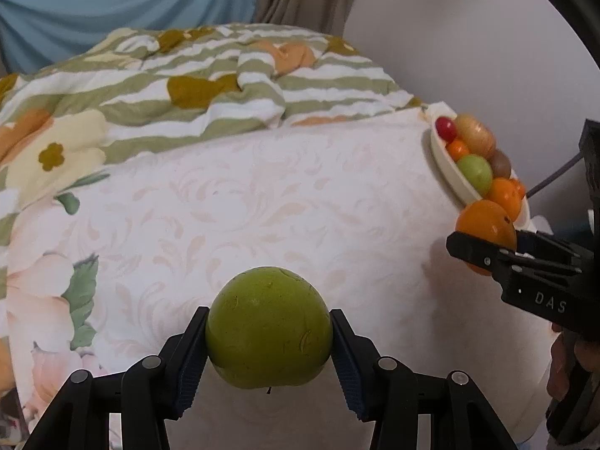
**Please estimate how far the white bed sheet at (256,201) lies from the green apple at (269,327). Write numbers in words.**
one hundred twenty-nine millimetres

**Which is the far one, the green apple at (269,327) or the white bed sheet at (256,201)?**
the white bed sheet

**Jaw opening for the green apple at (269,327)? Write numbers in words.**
forty-nine millimetres

